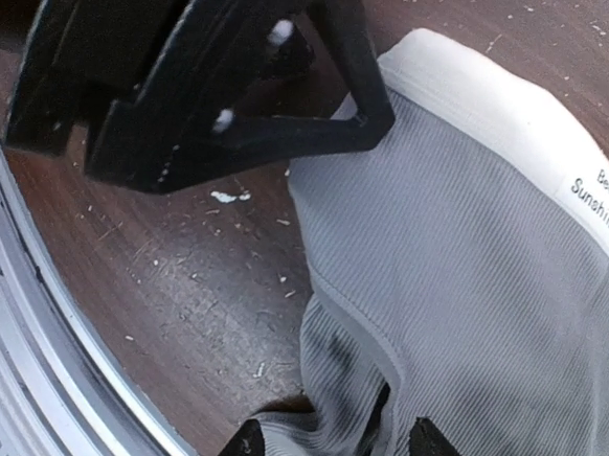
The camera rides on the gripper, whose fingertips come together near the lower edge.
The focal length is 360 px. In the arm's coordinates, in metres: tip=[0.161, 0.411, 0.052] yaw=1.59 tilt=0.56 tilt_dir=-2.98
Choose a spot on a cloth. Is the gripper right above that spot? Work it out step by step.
Cloth: pixel (483, 253)
Spot straight below the gripper: (343, 409)
Gap right in the picture ~ 0.056 m
Gap up in the picture ~ 0.056 m
Picture right, in the arm's axes = (cos(yaw), sin(yaw)) = (cos(1.59), sin(1.59)) = (-0.019, 1.000)
Picture up, in the arm's axes = (-sin(yaw), cos(yaw)) = (-1.000, -0.019)
Move = gap right * picture right + gap up * picture up = 0.056 * (-0.019, 1.000) + 0.056 * (-1.000, -0.019) = (-0.057, 0.055) m
Goal = tip + move = (0.161, 0.411) + (-0.057, 0.055) = (0.104, 0.466) m
Distance to move = sqrt((-0.057)**2 + 0.055**2) = 0.079 m
Lined up (within 0.02 m)? 0.079 >= 0.02, so no
